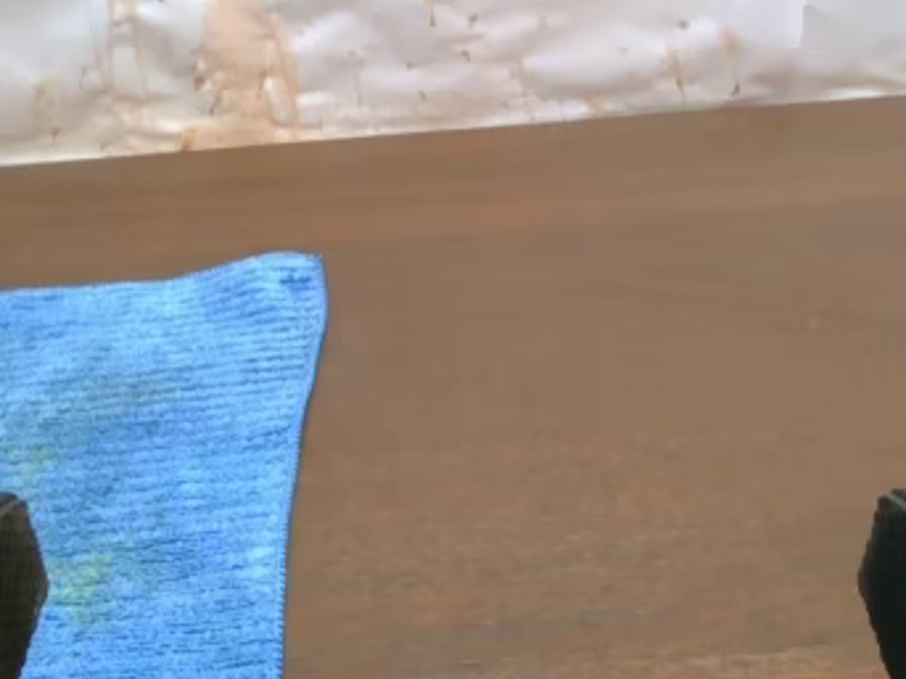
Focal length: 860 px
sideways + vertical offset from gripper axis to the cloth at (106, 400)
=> 15.8 cm left, then 16.1 cm down
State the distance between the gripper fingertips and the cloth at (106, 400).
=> approx 31.7 cm
